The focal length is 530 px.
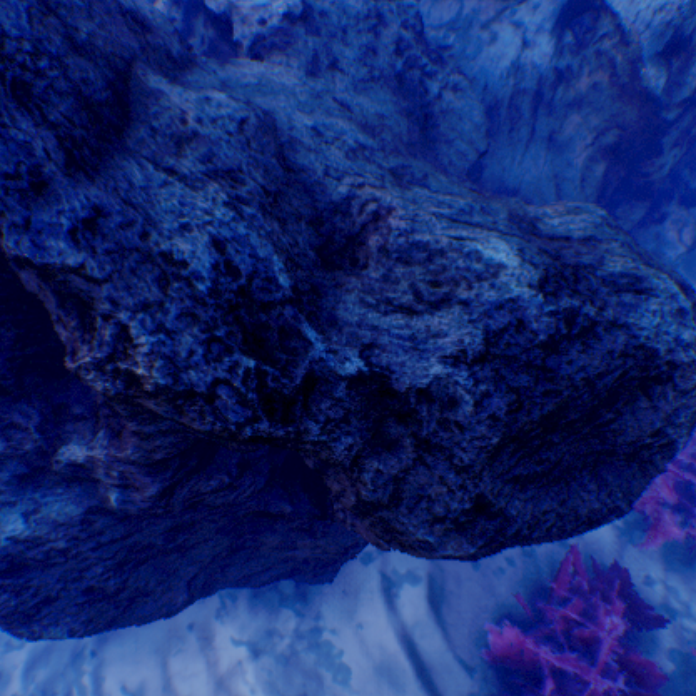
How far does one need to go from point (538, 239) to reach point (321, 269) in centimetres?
127

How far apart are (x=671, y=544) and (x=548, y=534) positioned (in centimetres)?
371

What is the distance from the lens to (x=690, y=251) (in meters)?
7.07

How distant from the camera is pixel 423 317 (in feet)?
8.61

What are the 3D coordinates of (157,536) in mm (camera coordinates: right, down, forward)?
(-1337, 1334, 3590)

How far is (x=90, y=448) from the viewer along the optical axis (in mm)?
3168

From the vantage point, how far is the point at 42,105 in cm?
248

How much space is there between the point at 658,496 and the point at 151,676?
18.7ft

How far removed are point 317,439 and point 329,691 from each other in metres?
3.47

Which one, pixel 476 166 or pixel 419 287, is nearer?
pixel 419 287

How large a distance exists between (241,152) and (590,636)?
16.0ft

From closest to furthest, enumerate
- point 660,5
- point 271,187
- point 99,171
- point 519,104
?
point 99,171, point 271,187, point 660,5, point 519,104

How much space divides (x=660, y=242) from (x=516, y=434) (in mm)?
5311

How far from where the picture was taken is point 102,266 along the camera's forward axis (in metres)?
2.41

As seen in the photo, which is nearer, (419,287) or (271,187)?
(419,287)

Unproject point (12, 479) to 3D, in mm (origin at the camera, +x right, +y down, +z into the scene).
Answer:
(-2172, 865, 3341)

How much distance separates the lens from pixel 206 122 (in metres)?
2.92

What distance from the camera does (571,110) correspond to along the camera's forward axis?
5488 millimetres

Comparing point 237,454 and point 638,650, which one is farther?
point 638,650

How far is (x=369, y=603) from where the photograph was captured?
16.7 ft

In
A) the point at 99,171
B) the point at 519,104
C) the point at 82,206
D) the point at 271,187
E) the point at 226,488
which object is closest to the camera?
the point at 82,206

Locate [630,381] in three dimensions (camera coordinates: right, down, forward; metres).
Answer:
(1.44, 0.19, 2.75)

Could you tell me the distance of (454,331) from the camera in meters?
2.55
